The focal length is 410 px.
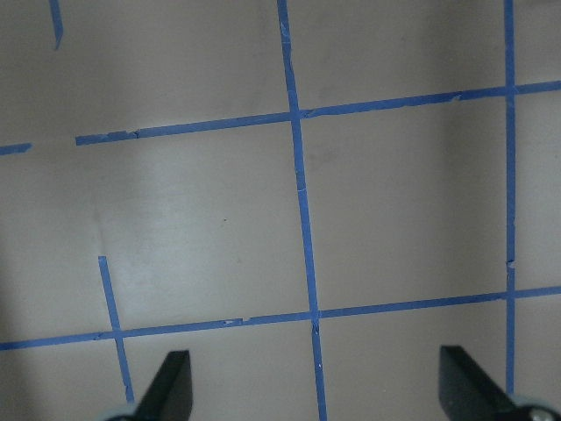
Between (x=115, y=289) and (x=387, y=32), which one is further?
(x=115, y=289)

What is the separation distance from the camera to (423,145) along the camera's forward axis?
1.505 feet

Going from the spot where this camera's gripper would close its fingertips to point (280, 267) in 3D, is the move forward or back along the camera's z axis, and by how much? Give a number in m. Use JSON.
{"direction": "forward", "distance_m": 0.331}

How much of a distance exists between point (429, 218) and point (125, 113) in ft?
1.205

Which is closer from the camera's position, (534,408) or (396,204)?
(534,408)

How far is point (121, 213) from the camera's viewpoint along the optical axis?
0.476 m

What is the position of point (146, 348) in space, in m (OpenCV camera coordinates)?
(-0.170, 0.172, 0.513)

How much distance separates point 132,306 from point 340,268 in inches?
10.19

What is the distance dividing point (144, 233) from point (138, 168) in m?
0.077

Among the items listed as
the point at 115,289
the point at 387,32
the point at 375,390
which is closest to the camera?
the point at 387,32

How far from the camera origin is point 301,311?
1.653ft

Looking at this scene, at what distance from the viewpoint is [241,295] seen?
0.499m

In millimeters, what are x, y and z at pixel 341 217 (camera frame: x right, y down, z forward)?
(70, 7, 478)

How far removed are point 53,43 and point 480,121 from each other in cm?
47.4

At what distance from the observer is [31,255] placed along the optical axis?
48.8 centimetres

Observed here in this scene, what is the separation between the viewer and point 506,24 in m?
0.429

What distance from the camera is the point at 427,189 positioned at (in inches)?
18.52

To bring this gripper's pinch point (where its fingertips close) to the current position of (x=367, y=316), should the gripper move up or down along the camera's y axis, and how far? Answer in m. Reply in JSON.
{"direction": "down", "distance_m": 0.072}

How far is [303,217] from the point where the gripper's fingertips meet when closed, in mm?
322

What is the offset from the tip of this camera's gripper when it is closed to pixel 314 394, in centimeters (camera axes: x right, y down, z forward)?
(3.0, 18.0, 37.0)

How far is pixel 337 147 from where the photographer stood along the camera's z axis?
1.509 ft

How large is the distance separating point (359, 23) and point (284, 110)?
120 mm

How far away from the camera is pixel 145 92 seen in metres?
0.447

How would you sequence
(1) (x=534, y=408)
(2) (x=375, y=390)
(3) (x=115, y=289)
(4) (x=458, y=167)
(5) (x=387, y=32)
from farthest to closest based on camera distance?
(2) (x=375, y=390) → (3) (x=115, y=289) → (4) (x=458, y=167) → (5) (x=387, y=32) → (1) (x=534, y=408)

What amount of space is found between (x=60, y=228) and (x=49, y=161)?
0.079m

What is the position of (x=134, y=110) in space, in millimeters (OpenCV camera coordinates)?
(-163, -113, 451)
